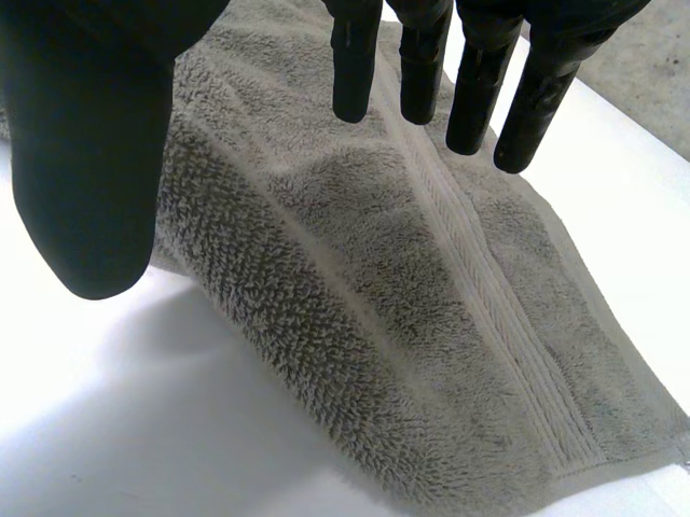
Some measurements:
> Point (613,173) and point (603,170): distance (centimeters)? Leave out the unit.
1.6
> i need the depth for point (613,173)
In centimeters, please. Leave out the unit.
45.5
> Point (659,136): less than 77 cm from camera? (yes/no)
yes
